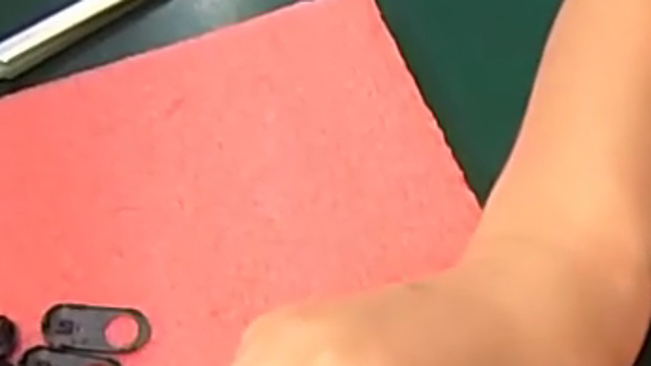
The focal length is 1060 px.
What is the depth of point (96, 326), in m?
0.309
